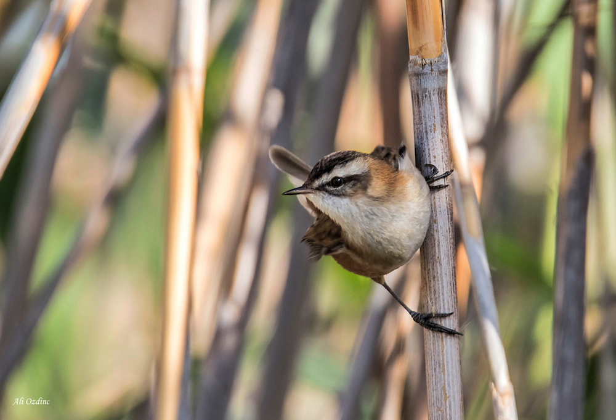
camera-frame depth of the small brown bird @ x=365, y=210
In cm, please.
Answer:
In camera coordinates, the small brown bird @ x=365, y=210 has a depth of 20.6 cm.
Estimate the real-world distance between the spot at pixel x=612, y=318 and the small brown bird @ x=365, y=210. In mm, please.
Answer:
Going straight from the spot at pixel x=612, y=318 to the small brown bird @ x=365, y=210 covers 114 mm.
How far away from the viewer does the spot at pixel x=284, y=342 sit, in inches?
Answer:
The spot at pixel x=284, y=342 sits 10.7 in from the camera.
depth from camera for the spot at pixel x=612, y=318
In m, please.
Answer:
The depth of the spot at pixel x=612, y=318 is 0.254 m.
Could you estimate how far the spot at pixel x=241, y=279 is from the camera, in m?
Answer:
From the viewpoint of this photo, the spot at pixel x=241, y=279 is 0.256 m away.
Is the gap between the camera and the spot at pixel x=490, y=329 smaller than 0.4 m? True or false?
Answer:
True.
